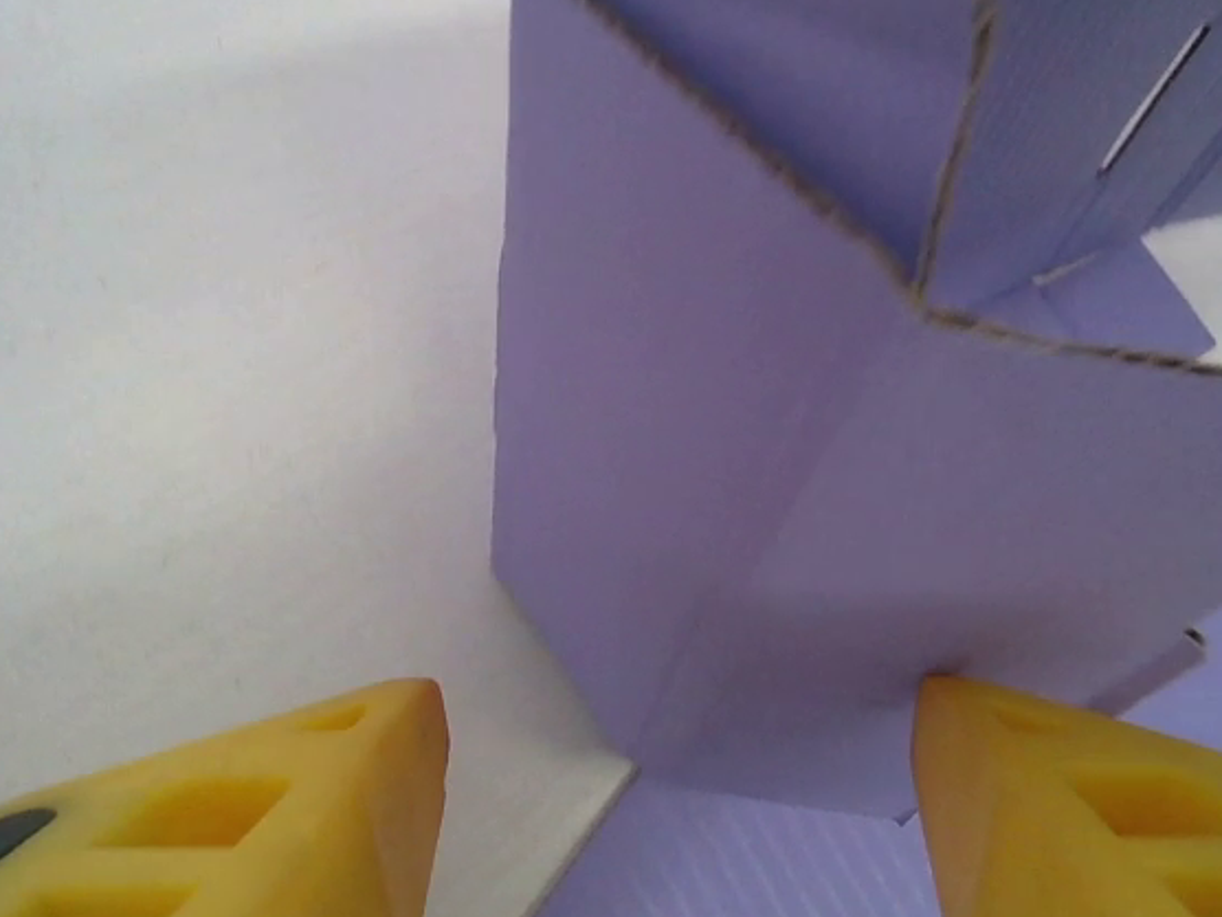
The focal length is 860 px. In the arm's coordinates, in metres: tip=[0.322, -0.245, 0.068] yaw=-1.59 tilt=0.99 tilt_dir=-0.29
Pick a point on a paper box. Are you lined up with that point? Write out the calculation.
Paper box: pixel (858, 414)
Where the gripper would land if lowered vertically: (547, 760)
Gap right in the picture: about -0.004 m
Gap up in the picture: about 0.015 m
Picture right, in the arm's axes = (cos(yaw), sin(yaw)) = (cos(-1.59), sin(-1.59)) = (-0.019, -1.000)
Picture up, in the arm's axes = (-sin(yaw), cos(yaw)) = (1.000, -0.019)
Move = gap right * picture right + gap up * picture up = -0.004 * (-0.019, -1.000) + 0.015 * (1.000, -0.019) = (0.015, 0.004) m
Target = tip + move = (0.322, -0.245) + (0.015, 0.004) = (0.337, -0.241) m
Length of the move = sqrt(0.015^2 + 0.004^2) = 0.016 m
Lined up (within 0.02 m)? 0.016 < 0.02, so yes
